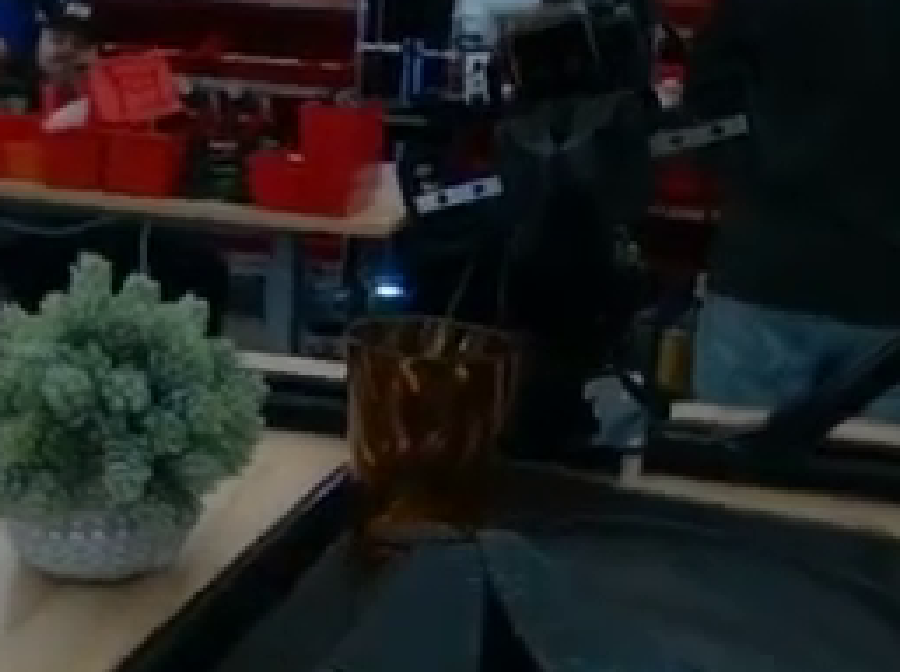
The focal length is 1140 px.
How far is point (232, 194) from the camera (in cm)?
221.3
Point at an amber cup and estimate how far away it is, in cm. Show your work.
Pixel: (432, 369)
Edges: (351, 437), (499, 437)
Apparent span = 499 - 351 = 148 px
Physical span: about 7.7 cm
Distance from the camera = focal length * physical span / apparent span = 1140 * 7.7 / 148 = 59.3 cm
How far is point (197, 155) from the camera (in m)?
2.231
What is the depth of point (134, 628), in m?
0.492
